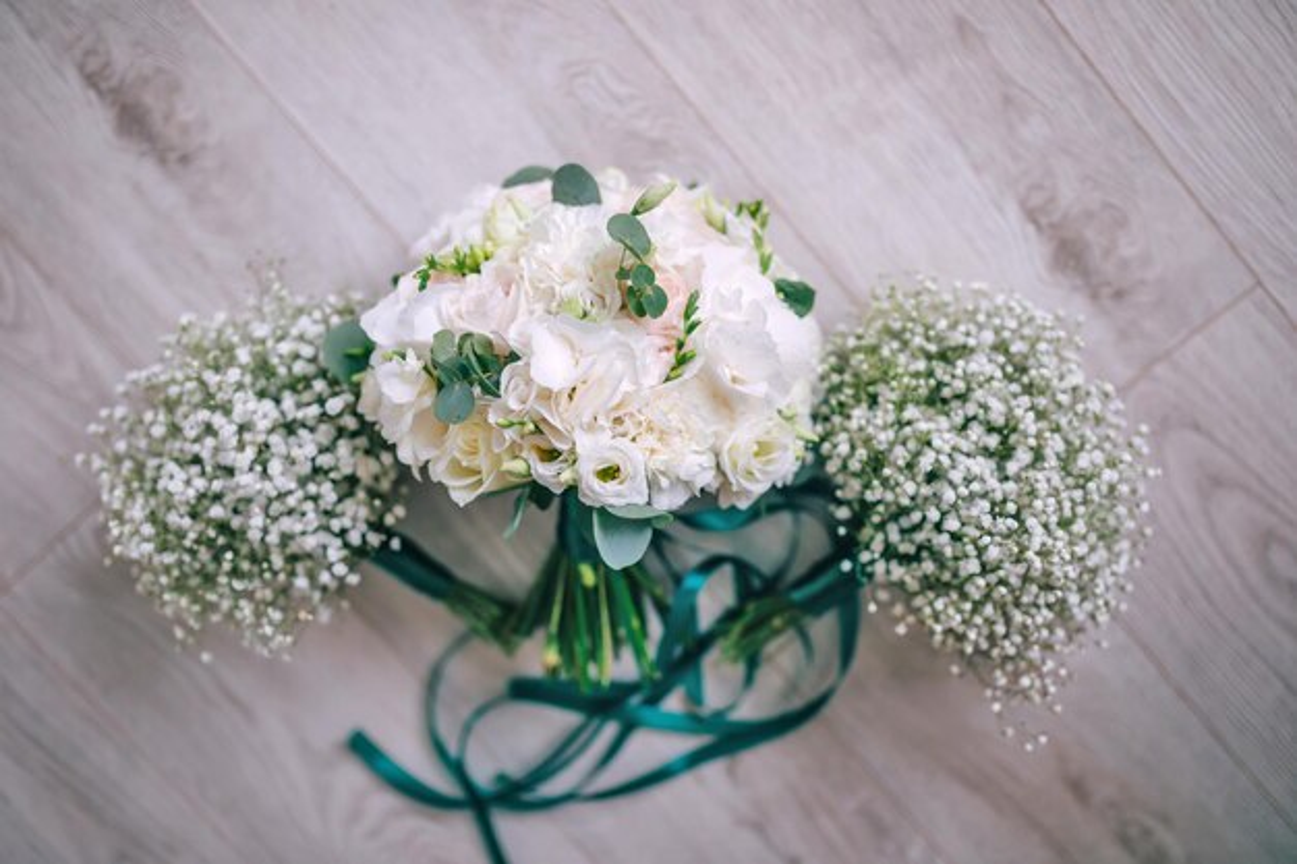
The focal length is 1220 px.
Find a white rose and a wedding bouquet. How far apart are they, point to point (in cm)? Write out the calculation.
White rose: at (583, 367), depth ≈ 56.1 cm
Wedding bouquet: at (597, 373), depth ≈ 56.4 cm
Difference across the image ≈ 0.7 cm
Depth difference = 56.4 − 56.1 = 0.3 cm
Straight-line distance = √(difference across the image² + depth difference²) = √(0.7² + 0.3²) = 0.8 cm
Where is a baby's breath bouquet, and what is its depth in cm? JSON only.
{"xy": [983, 479], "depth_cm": 69.2}
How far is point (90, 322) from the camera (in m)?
0.806
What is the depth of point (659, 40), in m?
0.811
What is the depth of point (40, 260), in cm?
80.6
